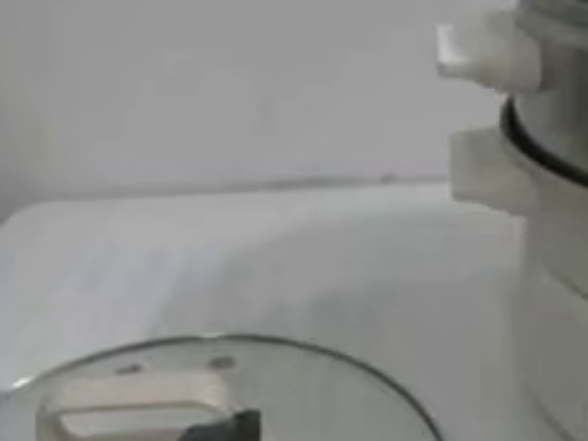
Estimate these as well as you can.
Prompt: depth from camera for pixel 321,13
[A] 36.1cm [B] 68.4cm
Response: B

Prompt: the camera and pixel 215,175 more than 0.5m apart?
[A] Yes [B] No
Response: A

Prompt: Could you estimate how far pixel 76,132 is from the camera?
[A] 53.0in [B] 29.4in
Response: B

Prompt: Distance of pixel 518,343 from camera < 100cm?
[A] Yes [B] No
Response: A

